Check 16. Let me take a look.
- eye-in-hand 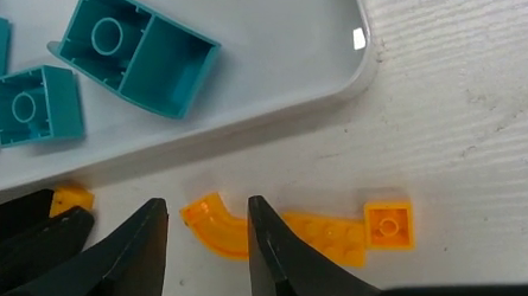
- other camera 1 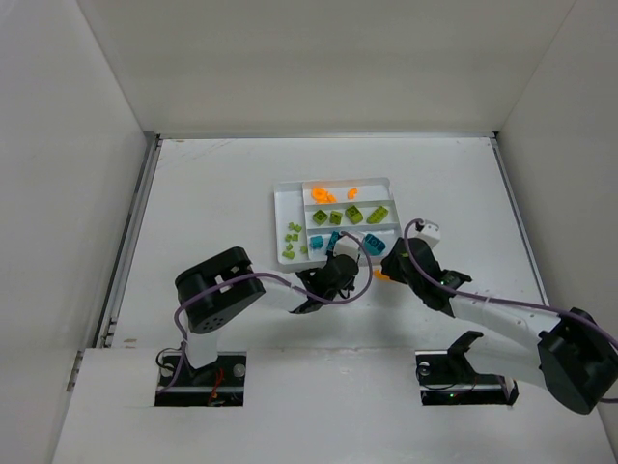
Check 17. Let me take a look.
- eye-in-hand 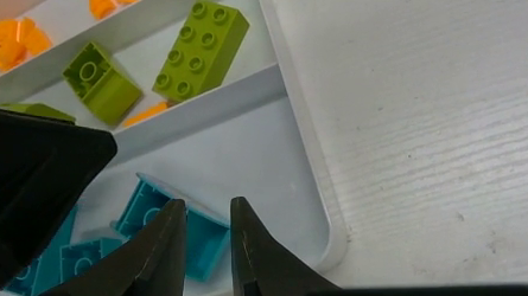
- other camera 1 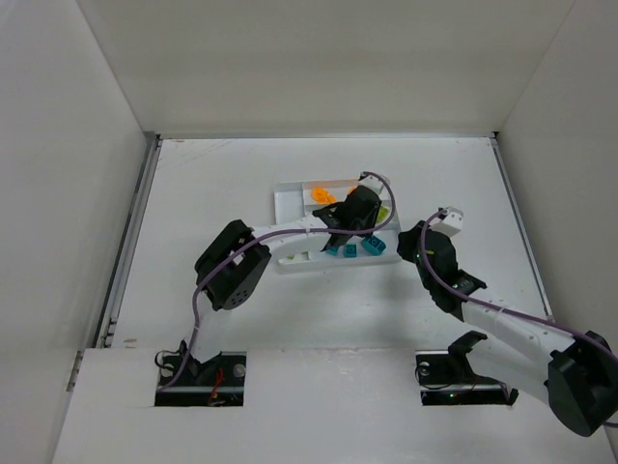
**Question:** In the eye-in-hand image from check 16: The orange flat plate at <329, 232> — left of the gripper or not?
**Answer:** No.

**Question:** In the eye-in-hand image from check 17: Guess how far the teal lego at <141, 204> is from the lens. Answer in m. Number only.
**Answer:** 0.244

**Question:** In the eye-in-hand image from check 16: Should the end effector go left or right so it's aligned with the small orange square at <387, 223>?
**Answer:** right

